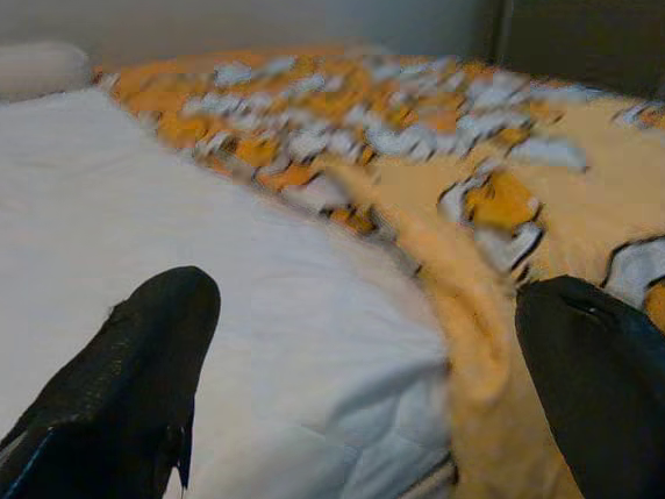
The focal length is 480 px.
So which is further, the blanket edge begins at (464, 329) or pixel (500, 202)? It would be pixel (500, 202).
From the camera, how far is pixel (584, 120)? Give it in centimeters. Looks like 84.3 centimeters.
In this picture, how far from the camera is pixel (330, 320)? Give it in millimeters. Somewhere near 419 millimeters.
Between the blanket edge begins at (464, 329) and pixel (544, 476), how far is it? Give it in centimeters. Approximately 14.5 centimeters.
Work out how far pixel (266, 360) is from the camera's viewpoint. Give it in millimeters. Depth: 379 millimeters.
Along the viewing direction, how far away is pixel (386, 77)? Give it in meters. 1.121 meters or so.
